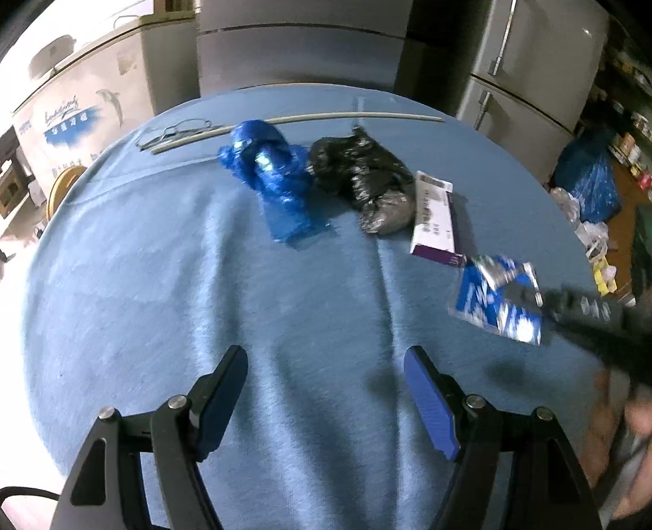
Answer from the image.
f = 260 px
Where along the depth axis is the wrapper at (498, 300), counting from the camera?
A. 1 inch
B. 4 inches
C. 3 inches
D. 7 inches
D
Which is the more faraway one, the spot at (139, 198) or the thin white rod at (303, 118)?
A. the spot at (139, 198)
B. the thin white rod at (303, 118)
B
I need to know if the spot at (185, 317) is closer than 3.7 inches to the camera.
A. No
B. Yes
A
